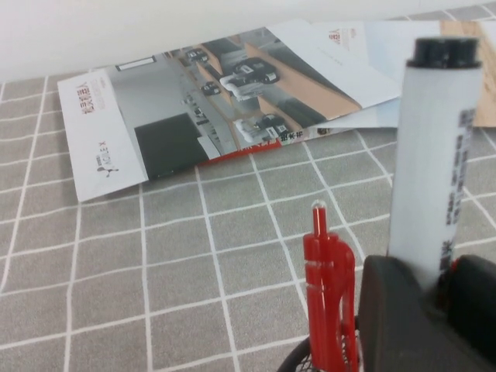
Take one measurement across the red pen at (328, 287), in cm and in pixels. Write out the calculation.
True span ≈ 1.5 cm
Opposite edges: (306, 289), (354, 286)
Span in the image = sqrt((354 - 306)^2 + (289 - 286)^2) = 48 px
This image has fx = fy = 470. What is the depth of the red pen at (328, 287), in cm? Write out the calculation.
Distance from the camera = focal length * true span / span in the image = 470 * 1.5 / 48 = 14.7 cm
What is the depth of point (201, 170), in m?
0.40
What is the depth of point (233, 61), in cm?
49.2
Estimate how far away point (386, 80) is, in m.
0.43
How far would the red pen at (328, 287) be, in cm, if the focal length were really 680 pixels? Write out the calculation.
Distance from the camera = focal length * true span / span in the image = 680 * 1.5 / 48 = 21.2 cm
